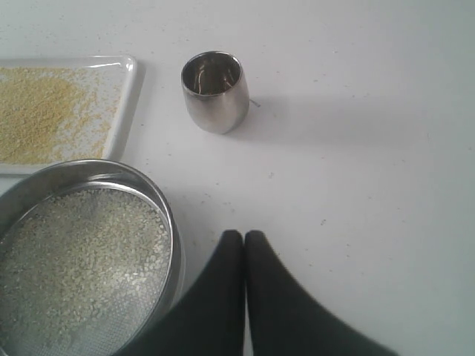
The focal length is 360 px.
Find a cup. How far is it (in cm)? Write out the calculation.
Location: (213, 81)
Endpoints: (205, 52), (225, 132)
Apparent span = √((225 - 205)² + (132 - 52)²) = 82 px
True span ≈ 9.4 cm
Distance from the camera = focal length × true span / apparent span = 360 × 9.4 / 82 = 41.3 cm
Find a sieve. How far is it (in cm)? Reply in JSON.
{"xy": [101, 334], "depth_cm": 30.5}
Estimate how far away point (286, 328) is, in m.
0.066
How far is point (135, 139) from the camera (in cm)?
45.4
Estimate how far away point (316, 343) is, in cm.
6.1
